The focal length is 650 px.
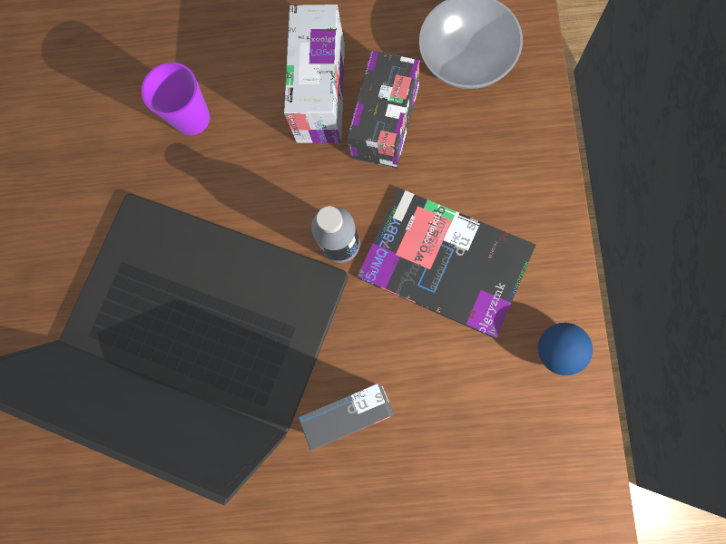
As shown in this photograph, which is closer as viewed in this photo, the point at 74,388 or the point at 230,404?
the point at 74,388

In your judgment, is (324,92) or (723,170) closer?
(324,92)

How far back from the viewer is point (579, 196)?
896 millimetres

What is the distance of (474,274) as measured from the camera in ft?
2.873

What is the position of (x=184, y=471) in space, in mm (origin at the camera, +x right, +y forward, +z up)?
(-182, 666, -204)

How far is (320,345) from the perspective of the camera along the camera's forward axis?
0.871m

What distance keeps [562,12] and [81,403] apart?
1.702 m

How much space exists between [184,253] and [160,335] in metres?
0.117

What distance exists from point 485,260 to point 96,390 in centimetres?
51.8

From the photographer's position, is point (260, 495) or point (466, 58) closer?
point (260, 495)

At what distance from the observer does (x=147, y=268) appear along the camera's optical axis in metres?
0.907

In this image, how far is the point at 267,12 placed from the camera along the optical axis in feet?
3.235

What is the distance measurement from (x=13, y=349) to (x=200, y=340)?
271mm

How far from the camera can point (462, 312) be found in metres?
0.867

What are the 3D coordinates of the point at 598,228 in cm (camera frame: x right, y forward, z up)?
(62.8, 173.7, 11.7)

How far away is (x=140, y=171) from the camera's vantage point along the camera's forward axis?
3.115 ft

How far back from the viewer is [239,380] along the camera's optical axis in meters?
0.866

